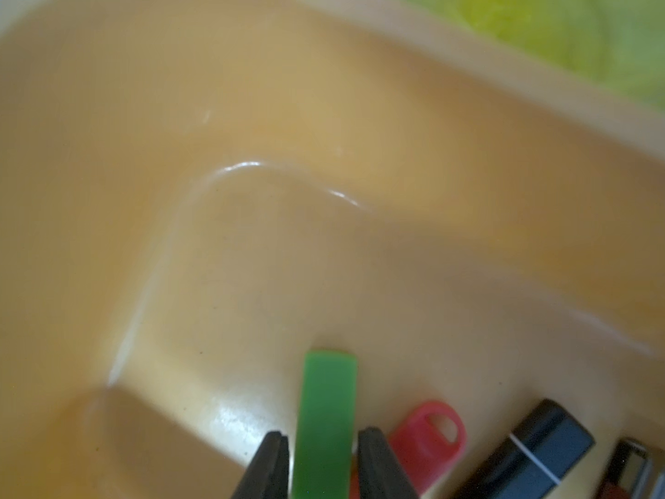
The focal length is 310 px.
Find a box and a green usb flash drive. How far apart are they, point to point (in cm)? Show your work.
Box: at (28, 143), depth ~ 7.5 cm
Green usb flash drive: at (323, 430), depth ~ 9.3 cm
Difference across the image ~ 10.3 cm
Depth difference = 9.3 - 7.5 = 1.8 cm
Distance = sqrt(difference across the image**2 + depth difference**2) = sqrt(10.3**2 + 1.8**2) = 10.5 cm
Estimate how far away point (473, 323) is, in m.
0.11
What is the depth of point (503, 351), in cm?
10.6
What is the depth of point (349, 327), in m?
0.11
